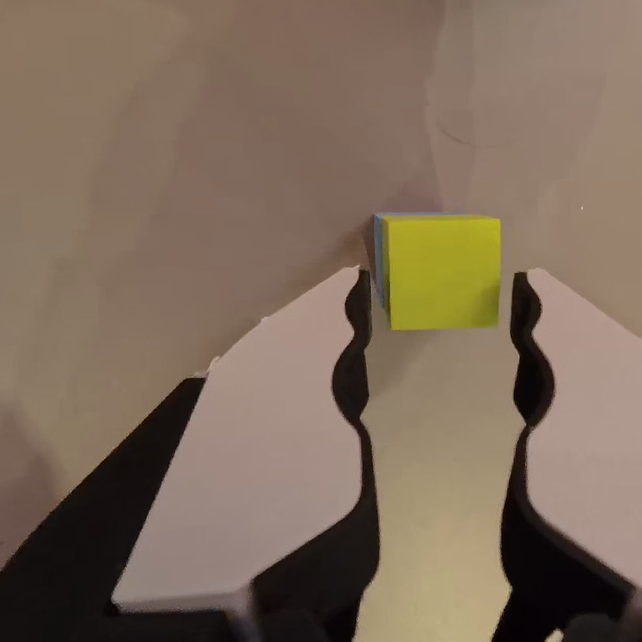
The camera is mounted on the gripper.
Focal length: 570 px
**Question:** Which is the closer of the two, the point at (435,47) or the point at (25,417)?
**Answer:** the point at (435,47)

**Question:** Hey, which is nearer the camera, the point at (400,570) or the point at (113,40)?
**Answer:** the point at (113,40)

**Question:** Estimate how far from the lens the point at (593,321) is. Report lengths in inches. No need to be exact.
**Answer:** 4 in

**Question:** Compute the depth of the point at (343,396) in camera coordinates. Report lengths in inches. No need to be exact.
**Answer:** 4 in

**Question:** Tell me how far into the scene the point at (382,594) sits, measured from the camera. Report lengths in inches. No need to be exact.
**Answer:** 9 in

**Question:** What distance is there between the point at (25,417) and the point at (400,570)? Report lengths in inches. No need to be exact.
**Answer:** 6 in

